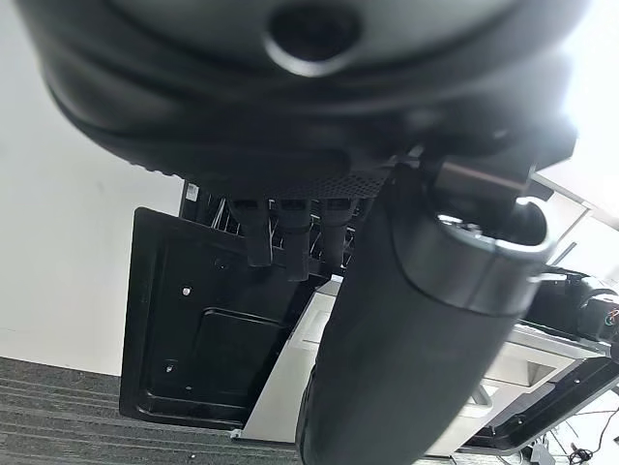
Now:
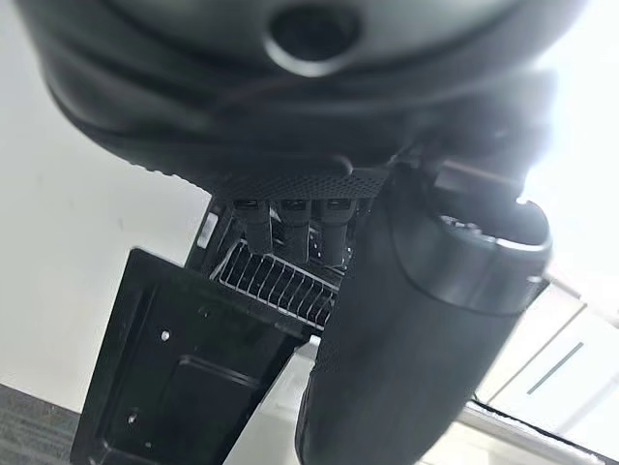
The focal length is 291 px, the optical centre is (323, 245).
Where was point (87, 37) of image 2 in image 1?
on the gripper
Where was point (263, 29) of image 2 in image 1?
on the gripper
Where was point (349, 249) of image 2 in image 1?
hidden
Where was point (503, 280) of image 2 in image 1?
on the gripper
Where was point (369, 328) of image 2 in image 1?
on the gripper
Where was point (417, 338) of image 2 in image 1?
on the gripper
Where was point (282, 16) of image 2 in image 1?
on the gripper
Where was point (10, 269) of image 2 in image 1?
out of view
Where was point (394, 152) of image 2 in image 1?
on the gripper
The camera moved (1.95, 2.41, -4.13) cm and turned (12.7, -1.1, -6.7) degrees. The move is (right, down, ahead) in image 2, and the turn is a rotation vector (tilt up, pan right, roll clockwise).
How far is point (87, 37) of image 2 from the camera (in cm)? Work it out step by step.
Same point in image 1: it moves with the camera, so can't triangulate
Depth by eye ≈ 4.0 cm
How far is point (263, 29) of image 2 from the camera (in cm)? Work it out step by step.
Same point in image 1: it moves with the camera, so can't triangulate
Depth by eye ≈ 3.9 cm
